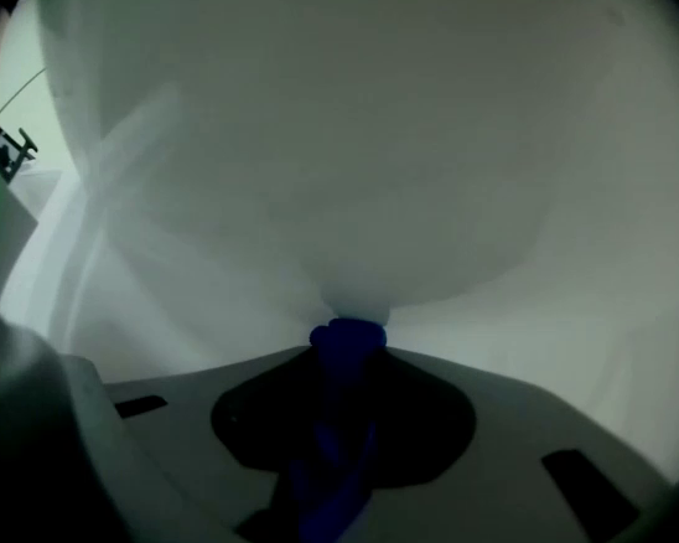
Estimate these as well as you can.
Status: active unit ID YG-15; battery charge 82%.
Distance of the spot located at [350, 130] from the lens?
5.8 cm.
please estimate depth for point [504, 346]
8.6 cm.
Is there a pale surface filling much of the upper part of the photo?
Yes, a pale surface fills much of the upper part of the photo.
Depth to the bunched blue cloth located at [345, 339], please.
10.0 cm.
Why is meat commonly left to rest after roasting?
Resting allows the juices to redistribute, so that the meat loses less moisture when it is carved.
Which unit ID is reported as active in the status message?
YG-15
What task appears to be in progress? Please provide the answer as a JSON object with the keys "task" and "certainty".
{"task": "holding or moving a blue item against a pale surface", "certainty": "low"}
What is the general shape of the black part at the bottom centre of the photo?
It is broad and roughly polygonal, with angled corners on either side.
